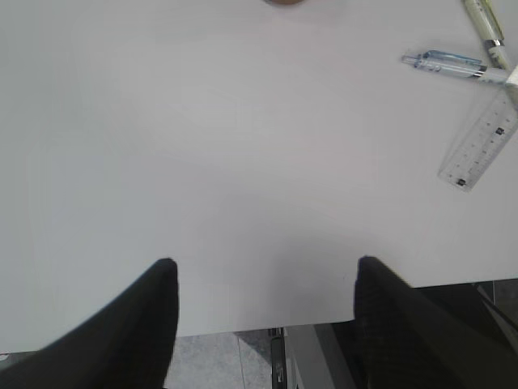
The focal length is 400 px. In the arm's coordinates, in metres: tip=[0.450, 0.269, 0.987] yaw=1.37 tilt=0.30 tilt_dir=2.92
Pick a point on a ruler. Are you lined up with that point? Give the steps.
Ruler: at (495, 127)
Spot straight below the gripper: (262, 200)
Error right in the image ≈ 0.191 m
Error up in the image ≈ 0.063 m
Image right, in the arm's axes = (cos(yaw), sin(yaw)) = (cos(1.37), sin(1.37)) = (0.199, 0.980)
Image up, in the arm's axes = (-sin(yaw), cos(yaw)) = (-0.980, 0.199)
Move = error right × image right + error up × image up = 0.191 × (0.199, 0.980) + 0.063 × (-0.980, 0.199) = (-0.024, 0.200) m
Target = tip + move = (0.450, 0.269) + (-0.024, 0.200) = (0.426, 0.469) m
Distance to move = √((-0.024)² + 0.200²) = 0.201 m
Lined up (within 0.02 m)? 0.201 ≥ 0.02, so no
